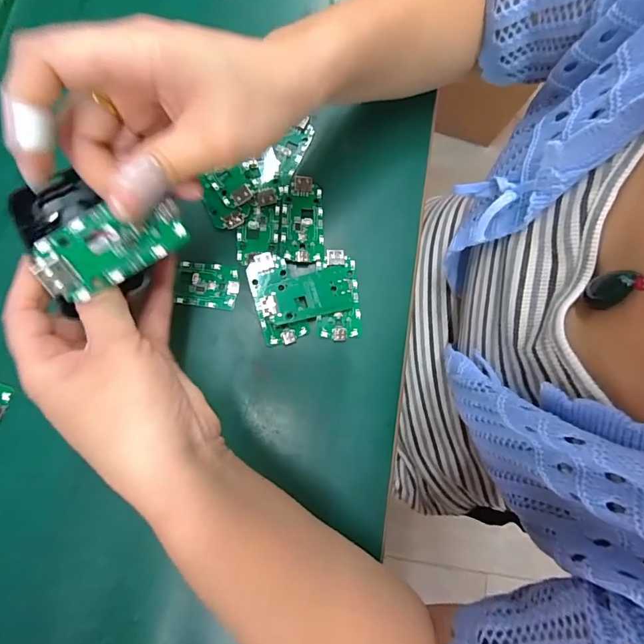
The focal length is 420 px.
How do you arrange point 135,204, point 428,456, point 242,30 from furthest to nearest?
point 428,456 > point 242,30 > point 135,204

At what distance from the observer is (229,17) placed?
13.00 inches

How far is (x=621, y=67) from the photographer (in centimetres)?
19.5

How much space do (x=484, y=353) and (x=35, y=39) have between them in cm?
25.9

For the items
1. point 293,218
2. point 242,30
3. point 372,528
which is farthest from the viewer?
point 242,30

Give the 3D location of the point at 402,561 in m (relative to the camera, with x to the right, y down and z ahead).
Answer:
(0.181, 0.541, 0.992)

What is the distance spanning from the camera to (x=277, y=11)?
0.336 meters

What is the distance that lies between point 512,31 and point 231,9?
225 millimetres

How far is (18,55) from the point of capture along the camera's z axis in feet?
0.426

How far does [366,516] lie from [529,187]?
0.722ft

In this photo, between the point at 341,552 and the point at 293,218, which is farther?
the point at 293,218

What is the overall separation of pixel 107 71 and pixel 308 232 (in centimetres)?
17.4

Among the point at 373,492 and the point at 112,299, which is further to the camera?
the point at 373,492

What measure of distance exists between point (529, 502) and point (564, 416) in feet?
0.260

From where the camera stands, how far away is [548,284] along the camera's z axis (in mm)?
227

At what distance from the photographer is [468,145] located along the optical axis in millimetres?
1143

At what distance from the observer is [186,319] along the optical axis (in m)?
0.285

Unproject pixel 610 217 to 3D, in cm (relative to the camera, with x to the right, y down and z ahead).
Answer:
(13.6, -5.0, 19.8)

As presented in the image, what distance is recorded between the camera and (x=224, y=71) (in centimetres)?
15.6

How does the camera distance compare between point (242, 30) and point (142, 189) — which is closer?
point (142, 189)

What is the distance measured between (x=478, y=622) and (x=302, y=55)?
277 millimetres

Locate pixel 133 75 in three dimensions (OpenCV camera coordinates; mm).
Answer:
(-70, -92, 146)

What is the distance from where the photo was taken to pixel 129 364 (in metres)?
0.164
